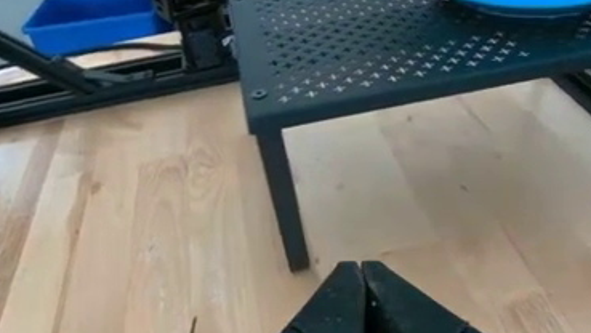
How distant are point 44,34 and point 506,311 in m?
2.21

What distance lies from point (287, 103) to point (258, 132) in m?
0.02

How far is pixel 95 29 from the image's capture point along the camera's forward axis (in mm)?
2125

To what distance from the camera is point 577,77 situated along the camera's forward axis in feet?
1.66

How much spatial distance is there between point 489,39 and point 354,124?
0.661 ft

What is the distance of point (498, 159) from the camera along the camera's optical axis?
1.449 feet

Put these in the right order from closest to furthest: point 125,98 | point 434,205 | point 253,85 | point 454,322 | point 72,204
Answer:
point 454,322 < point 253,85 < point 434,205 < point 72,204 < point 125,98

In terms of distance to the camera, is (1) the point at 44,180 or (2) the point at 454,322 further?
(1) the point at 44,180

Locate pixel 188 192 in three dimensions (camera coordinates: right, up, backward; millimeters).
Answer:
(-95, -24, -462)

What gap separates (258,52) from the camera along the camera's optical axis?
1.160 ft

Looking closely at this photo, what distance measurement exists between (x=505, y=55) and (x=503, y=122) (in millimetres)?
190

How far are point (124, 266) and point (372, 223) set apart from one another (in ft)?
0.64

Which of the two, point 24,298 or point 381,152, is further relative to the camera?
point 381,152

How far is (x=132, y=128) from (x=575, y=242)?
43.8 centimetres

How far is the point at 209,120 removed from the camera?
55.4cm

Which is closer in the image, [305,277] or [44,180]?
[305,277]

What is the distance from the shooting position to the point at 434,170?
442mm

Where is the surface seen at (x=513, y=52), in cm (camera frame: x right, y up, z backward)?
(13.1, 6.8, -30.8)

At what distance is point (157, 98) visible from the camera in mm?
607

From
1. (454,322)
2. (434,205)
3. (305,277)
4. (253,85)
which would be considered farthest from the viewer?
(434,205)

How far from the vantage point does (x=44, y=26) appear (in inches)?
83.29

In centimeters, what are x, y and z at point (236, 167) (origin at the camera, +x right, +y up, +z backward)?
(-5.5, -0.1, -48.3)

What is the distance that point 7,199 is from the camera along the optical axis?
0.49 meters
